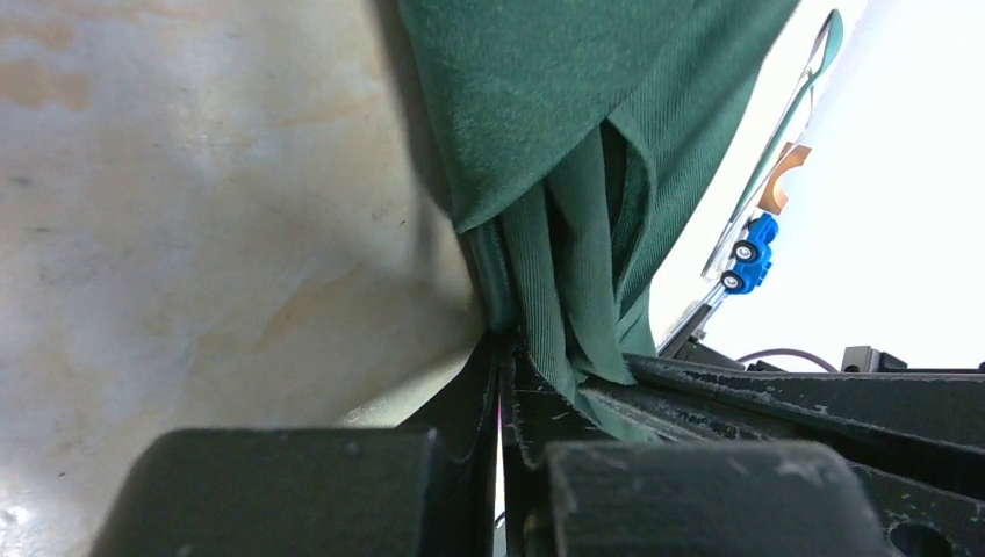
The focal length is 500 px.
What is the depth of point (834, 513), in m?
0.030
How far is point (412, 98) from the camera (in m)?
0.084
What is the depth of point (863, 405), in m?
0.112
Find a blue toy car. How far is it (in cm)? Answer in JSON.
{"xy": [750, 250], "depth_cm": 55.3}
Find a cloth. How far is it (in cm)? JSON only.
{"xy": [586, 92], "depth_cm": 9.7}
